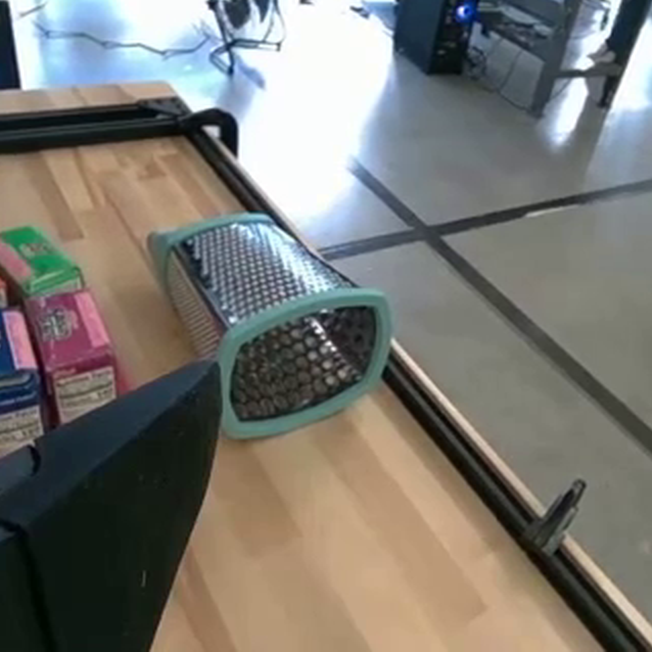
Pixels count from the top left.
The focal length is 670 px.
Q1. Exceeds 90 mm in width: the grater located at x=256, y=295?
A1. Yep.

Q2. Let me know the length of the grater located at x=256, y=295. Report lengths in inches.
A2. Around 8.0 in long.

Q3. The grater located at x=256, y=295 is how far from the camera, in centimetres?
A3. The depth is 51.1 cm.

